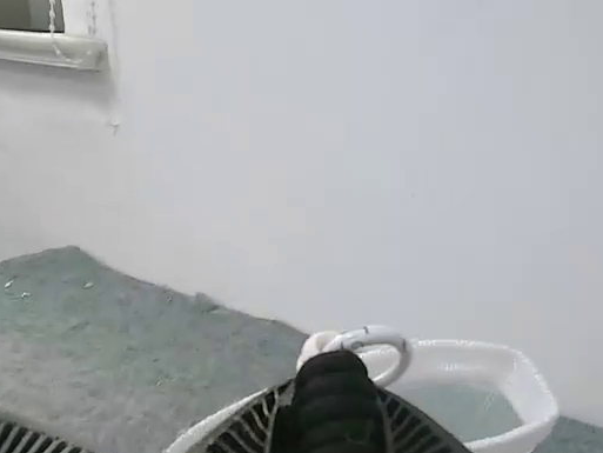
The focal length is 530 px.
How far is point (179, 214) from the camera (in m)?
0.725
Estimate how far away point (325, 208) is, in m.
0.628
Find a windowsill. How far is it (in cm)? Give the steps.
Position in the image: (71, 52)
Endpoints: (43, 64), (47, 33)
Span in pixels = √((47 - 43)² + (64 - 33)²) = 31 px
Physical span ≈ 3.9 cm
Distance = focal length · physical span / span in pixels = 530 · 3.9 / 31 = 66.7 cm
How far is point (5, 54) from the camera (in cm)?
73.7
